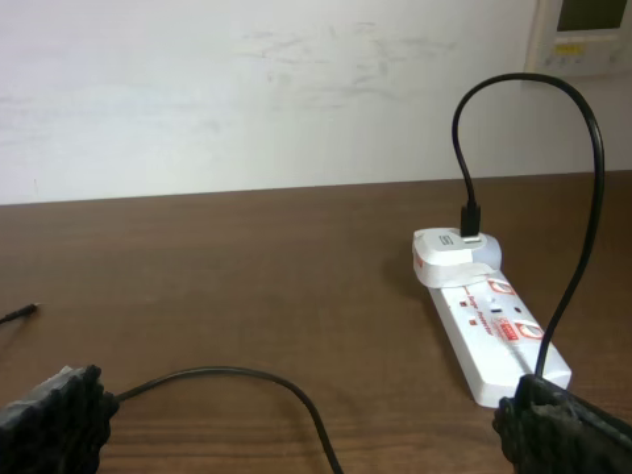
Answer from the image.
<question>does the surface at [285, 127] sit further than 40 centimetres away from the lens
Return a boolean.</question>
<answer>true</answer>
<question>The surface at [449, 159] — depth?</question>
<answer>62.4 centimetres</answer>
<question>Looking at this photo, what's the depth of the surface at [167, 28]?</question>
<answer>51.9 centimetres</answer>
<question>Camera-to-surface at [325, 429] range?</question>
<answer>28.1 centimetres</answer>
